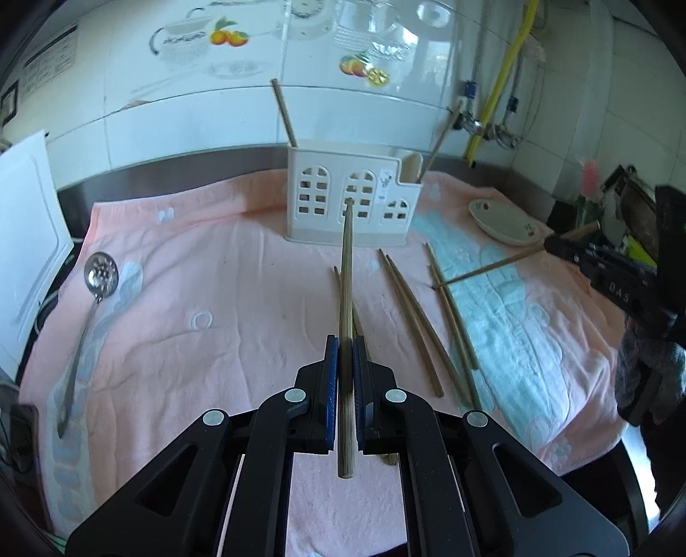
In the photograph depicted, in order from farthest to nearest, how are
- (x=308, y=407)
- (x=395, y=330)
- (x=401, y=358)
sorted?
(x=395, y=330) > (x=401, y=358) > (x=308, y=407)

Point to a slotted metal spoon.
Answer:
[100, 276]

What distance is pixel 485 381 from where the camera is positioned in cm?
24.4

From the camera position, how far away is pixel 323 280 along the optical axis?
0.331 metres

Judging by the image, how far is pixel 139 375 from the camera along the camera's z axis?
188 millimetres

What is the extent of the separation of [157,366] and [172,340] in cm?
3.6

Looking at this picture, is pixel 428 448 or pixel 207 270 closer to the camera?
pixel 428 448

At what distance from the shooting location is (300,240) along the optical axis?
0.388 m

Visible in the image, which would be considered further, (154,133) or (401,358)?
(154,133)

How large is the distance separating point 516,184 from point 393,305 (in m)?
0.605

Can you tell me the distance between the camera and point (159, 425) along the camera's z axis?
0.525 feet

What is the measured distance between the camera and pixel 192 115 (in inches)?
12.75

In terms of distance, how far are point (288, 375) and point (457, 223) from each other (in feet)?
1.512

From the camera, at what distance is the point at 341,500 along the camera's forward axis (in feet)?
0.485

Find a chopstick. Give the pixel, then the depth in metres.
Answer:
(346,279), 0.164 metres

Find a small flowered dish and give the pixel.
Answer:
(504,220)

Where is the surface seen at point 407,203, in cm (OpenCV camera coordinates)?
(9.0, -10.9, 37.2)

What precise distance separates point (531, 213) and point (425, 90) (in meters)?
0.434

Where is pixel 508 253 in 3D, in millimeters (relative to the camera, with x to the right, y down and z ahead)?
(328, -48, 460)

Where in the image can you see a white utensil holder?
(350, 199)

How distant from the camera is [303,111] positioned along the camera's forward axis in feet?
1.295
